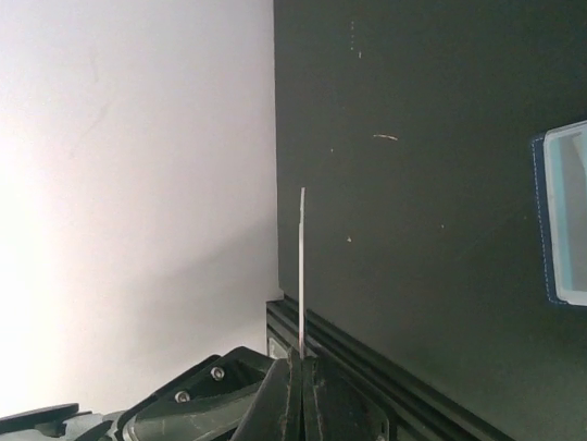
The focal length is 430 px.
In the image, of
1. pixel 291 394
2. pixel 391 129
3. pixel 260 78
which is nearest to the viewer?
pixel 291 394

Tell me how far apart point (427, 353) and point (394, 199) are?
0.466ft

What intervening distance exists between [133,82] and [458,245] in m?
0.582

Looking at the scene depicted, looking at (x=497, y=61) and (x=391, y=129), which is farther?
(x=391, y=129)

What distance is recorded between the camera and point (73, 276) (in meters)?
0.672

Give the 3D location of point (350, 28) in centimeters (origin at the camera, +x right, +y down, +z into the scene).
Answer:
(6.2, -20.9, 46.8)

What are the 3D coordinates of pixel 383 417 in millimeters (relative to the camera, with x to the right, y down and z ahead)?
(91, 199, 425)

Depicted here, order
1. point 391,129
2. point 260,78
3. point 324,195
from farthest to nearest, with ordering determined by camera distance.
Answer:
point 260,78
point 324,195
point 391,129

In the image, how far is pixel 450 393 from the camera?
0.343 metres

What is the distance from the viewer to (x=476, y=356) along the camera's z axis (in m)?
0.315

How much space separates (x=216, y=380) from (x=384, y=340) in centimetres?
26.1

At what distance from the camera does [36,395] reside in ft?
2.172

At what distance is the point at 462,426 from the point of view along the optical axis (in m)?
0.331

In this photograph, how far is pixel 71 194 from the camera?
665 mm

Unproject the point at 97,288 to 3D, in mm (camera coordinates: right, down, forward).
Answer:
(-320, 110, 687)

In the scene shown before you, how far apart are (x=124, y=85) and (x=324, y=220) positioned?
403 millimetres

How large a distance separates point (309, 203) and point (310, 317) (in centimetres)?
16.2

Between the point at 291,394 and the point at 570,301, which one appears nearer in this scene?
the point at 291,394

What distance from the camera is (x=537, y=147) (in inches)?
10.29

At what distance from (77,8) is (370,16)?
483mm

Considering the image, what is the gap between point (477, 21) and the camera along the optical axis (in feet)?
0.990

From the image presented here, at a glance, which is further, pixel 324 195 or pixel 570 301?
pixel 324 195

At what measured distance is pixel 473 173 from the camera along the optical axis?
12.29 inches
